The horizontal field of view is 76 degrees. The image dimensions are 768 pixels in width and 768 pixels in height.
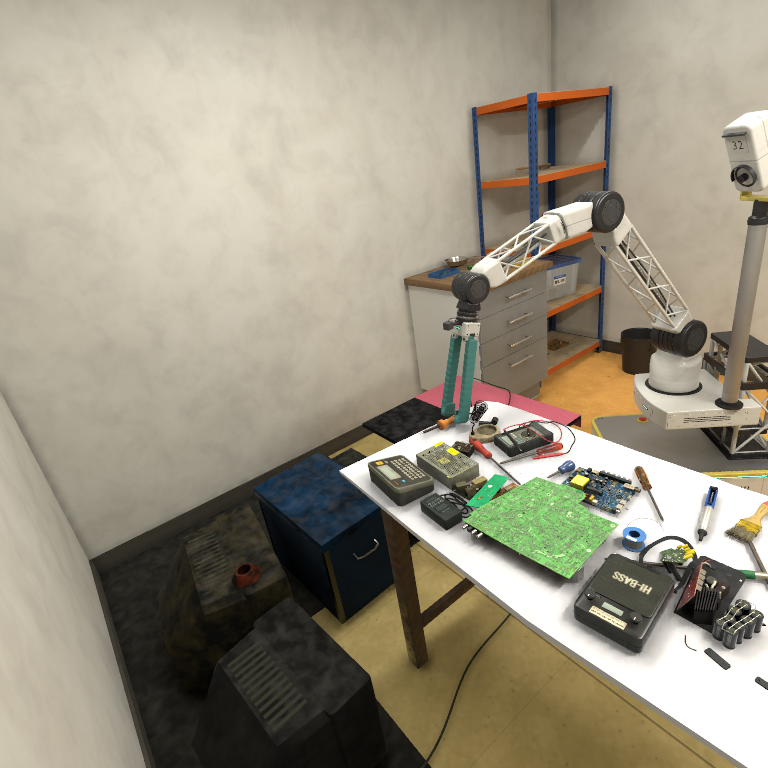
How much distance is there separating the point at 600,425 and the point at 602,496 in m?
1.26

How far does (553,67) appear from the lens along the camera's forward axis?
332.9 cm

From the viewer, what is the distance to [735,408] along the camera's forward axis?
1.80m

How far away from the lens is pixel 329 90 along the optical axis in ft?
7.98

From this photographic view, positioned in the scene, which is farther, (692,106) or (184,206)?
(692,106)

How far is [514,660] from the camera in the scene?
5.355ft

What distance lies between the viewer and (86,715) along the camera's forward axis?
3.378 feet

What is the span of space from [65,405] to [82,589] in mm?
780

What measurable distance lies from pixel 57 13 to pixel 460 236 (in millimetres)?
2259

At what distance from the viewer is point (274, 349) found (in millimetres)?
2599

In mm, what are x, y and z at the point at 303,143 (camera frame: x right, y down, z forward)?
(-401, -1197, 2418)

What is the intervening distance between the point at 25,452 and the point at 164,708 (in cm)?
106.8

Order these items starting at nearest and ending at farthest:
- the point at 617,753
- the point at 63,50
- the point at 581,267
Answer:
1. the point at 617,753
2. the point at 63,50
3. the point at 581,267

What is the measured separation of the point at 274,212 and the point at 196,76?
0.63 meters

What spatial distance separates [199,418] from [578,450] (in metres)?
1.82

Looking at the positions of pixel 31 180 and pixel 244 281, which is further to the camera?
pixel 244 281

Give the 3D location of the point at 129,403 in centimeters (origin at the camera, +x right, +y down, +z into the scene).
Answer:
(-116.5, 8.9, 222.4)

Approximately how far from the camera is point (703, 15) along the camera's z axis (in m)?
2.61

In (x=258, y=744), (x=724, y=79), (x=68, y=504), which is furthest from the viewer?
(x=724, y=79)

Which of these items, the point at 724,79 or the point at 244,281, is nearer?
the point at 244,281

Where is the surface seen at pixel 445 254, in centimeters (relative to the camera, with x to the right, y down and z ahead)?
(40.2, -84.6, 317.3)

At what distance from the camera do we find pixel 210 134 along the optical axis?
7.066ft

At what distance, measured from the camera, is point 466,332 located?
1.48 meters
